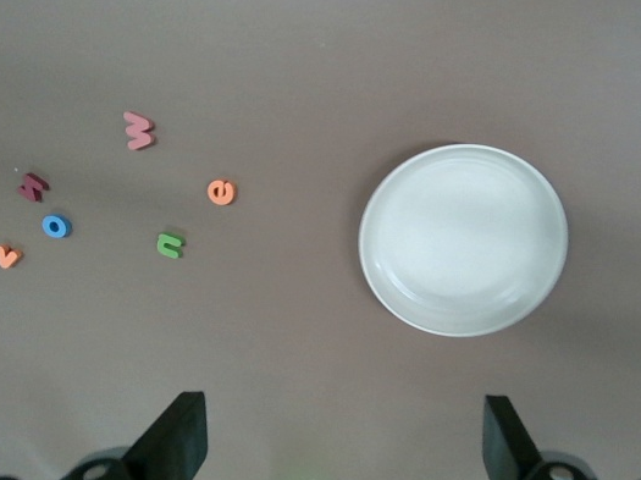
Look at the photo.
Q1. the plate how wide
A1. 19.9 centimeters.

Q2. From this vantage point, how far off is the plate?
A2. 47.5 centimeters.

